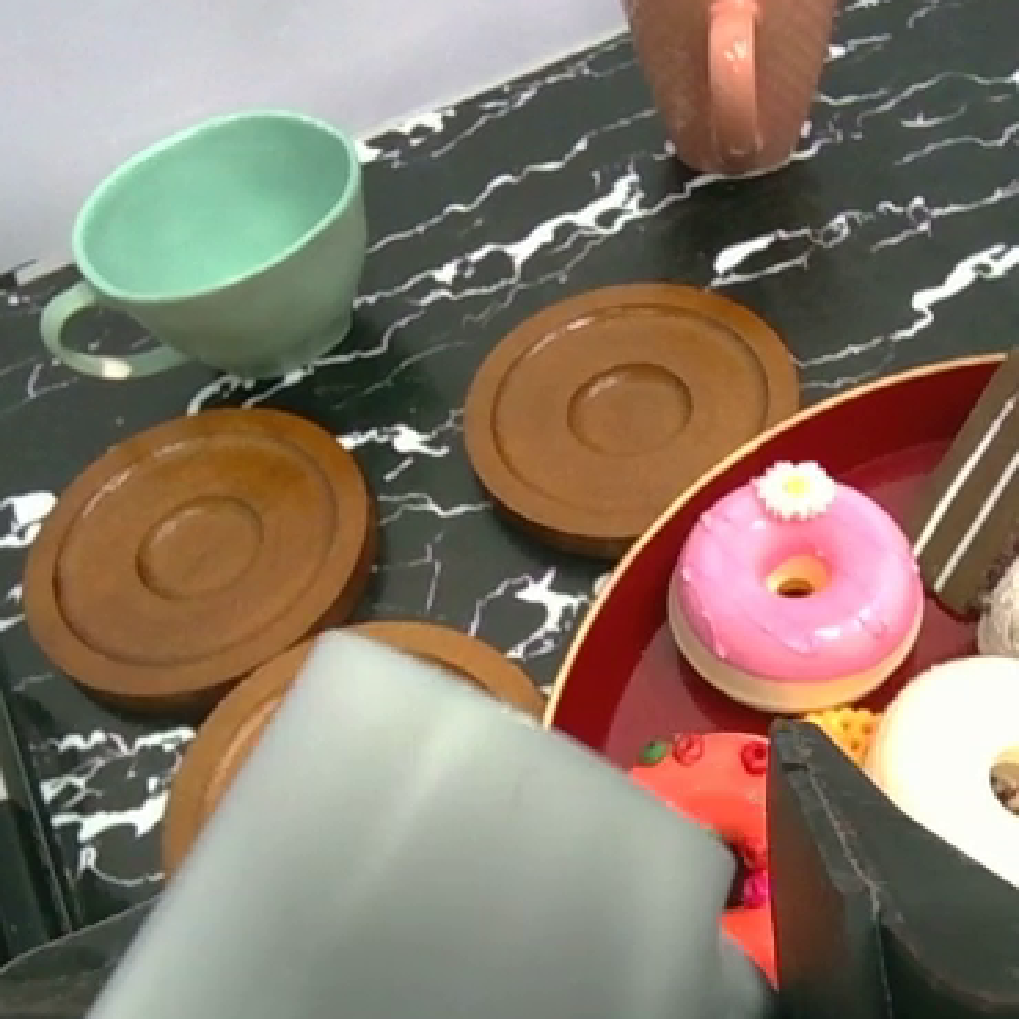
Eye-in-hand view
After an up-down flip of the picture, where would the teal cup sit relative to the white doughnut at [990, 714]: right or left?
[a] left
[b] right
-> [a] left
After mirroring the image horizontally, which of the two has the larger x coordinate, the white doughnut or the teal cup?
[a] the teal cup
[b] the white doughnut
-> [a] the teal cup
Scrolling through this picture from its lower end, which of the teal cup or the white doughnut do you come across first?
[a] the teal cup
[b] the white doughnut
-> [b] the white doughnut
